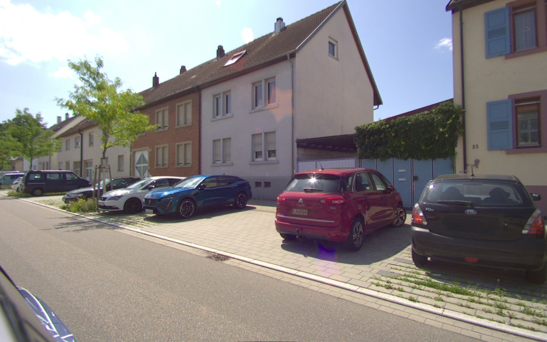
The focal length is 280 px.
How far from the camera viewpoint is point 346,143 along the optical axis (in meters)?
14.9

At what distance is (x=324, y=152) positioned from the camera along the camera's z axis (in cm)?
1592

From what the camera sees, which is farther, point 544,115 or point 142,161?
point 142,161

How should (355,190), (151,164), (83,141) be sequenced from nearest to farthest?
(355,190) < (151,164) < (83,141)

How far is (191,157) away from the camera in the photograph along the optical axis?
20.1 meters

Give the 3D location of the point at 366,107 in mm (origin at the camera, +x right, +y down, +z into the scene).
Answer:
(6817, -4264, 19920)

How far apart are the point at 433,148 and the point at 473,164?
131 cm

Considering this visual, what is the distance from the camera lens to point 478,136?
370 inches

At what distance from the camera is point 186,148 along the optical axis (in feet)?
67.9

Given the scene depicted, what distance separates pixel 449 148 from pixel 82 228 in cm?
1220

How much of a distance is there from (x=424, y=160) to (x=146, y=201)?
10.0m

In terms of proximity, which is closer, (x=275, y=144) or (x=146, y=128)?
(x=146, y=128)

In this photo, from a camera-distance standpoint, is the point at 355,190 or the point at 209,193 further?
the point at 209,193

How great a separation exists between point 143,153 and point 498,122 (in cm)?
2449

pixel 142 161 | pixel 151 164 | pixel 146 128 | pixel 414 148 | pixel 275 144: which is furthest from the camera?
pixel 142 161

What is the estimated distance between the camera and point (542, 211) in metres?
3.62

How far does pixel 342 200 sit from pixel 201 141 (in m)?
15.4

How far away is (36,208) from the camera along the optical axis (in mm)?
13968

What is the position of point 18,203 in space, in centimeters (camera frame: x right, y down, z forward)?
(-1468, 193, 1664)

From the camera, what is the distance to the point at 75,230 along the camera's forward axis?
8013mm

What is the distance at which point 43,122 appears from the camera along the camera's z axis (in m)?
24.9

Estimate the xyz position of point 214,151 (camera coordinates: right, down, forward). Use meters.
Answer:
(-3.57, -1.18, 18.61)

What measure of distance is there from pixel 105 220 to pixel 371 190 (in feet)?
28.9
